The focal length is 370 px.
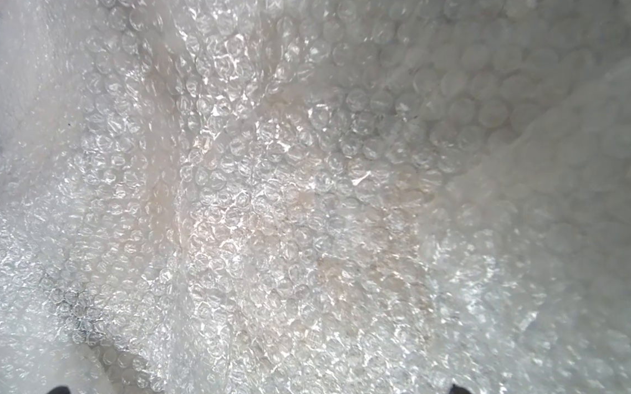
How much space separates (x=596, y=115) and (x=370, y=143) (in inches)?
3.04

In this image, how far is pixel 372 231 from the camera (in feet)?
0.582

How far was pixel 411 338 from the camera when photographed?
6.94 inches

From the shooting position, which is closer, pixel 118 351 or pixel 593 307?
pixel 593 307

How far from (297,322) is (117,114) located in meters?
0.147

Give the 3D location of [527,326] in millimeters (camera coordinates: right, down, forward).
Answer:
(79, 46, 159)

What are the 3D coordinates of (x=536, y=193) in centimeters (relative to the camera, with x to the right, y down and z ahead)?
(8.0, -0.2, 15.3)

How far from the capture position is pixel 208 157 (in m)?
0.204

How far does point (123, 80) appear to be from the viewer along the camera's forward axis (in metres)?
0.194

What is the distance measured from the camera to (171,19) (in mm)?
195

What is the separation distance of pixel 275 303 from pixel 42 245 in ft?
0.525

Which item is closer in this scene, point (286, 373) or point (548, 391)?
point (548, 391)

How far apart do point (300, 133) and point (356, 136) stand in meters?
0.027

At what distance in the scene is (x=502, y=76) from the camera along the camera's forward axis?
152 mm

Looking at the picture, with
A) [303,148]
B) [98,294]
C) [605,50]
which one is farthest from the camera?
[98,294]

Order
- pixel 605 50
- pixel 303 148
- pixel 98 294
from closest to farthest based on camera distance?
pixel 605 50, pixel 303 148, pixel 98 294

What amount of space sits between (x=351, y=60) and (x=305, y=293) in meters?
0.109

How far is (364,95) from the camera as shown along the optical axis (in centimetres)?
17.0

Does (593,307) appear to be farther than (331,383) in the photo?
No

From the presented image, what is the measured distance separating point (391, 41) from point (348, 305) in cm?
11.4

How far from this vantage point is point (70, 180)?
200 millimetres

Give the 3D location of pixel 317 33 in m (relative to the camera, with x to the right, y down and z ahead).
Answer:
(0.000, -0.072, 0.175)

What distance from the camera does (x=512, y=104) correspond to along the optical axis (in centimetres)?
15.2
